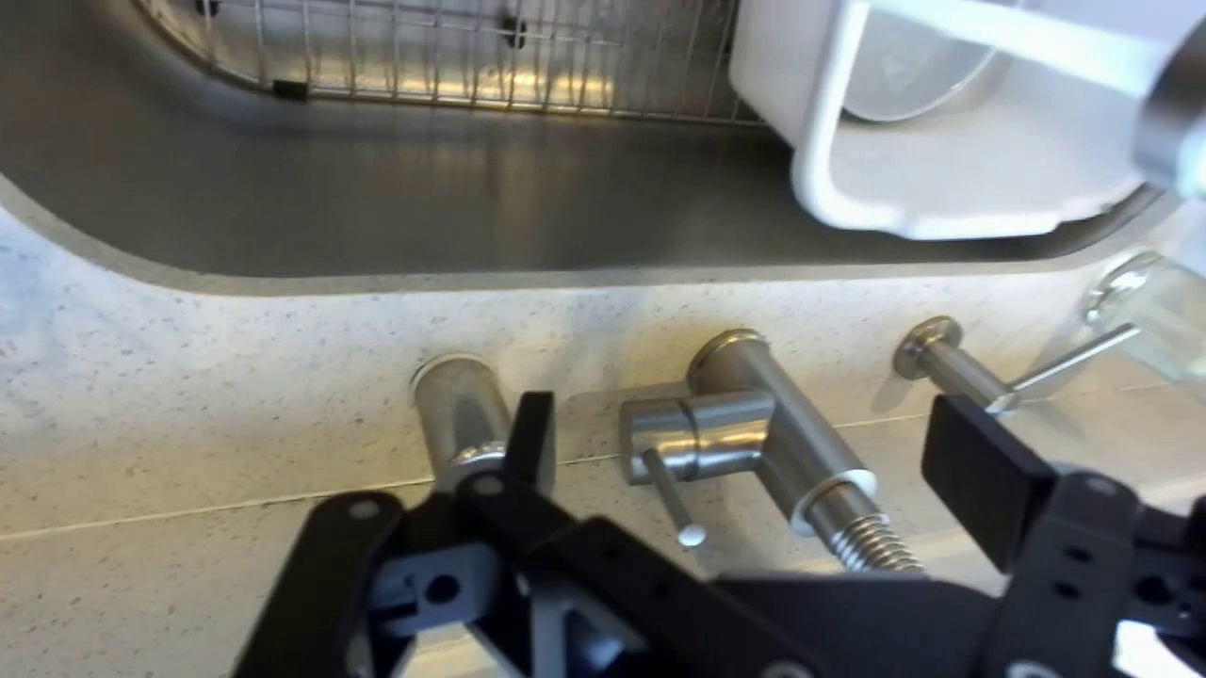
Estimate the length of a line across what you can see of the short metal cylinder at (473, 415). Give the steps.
Actual size ≈ 4.1 cm
Opposite edges: (422, 429), (506, 407)
Size in the image = √((506 - 422)² + (429 - 407)²) = 87 px
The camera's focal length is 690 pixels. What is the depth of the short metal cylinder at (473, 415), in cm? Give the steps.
Distance from the camera = focal length × actual size / size in the image = 690 × 4.1 / 87 = 32.5 cm
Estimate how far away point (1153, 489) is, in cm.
51.2
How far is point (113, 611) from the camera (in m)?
0.308
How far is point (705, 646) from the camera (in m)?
0.073
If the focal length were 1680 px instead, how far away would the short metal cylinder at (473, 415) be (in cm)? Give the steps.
Distance from the camera = focal length × actual size / size in the image = 1680 × 4.1 / 87 = 79.2 cm
